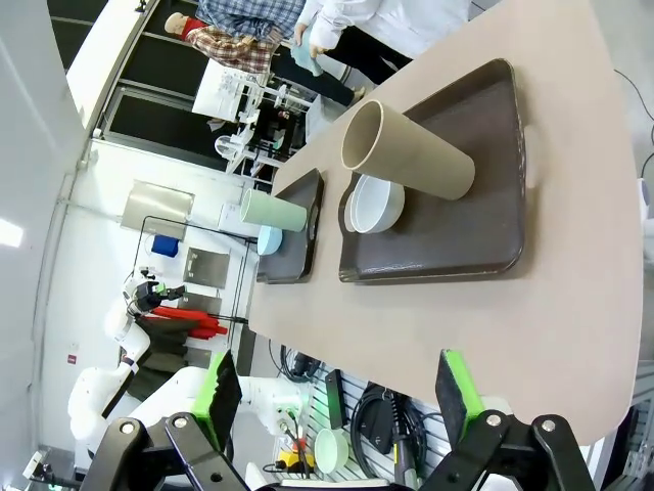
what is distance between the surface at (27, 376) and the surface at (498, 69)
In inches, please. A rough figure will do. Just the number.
177
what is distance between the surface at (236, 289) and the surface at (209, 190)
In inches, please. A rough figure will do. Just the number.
49
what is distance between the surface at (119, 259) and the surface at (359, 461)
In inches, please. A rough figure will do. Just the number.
153
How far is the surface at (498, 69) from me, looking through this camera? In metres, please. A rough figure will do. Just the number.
0.41
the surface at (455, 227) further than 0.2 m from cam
yep
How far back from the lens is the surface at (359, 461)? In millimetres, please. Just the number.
751
